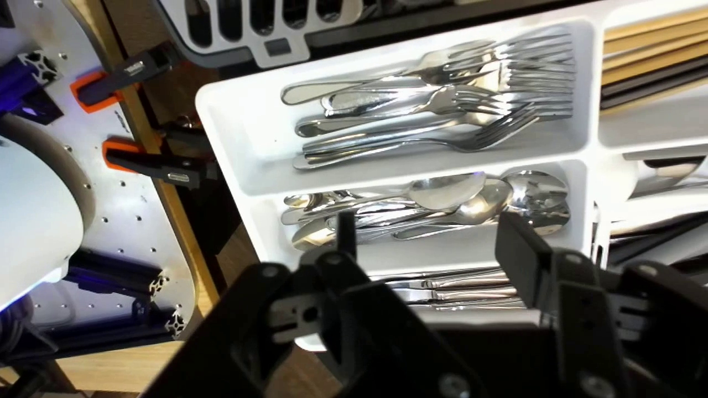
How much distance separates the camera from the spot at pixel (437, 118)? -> About 322 mm.
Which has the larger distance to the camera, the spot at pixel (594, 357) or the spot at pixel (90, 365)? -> The spot at pixel (90, 365).
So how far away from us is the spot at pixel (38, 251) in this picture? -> About 361 mm.
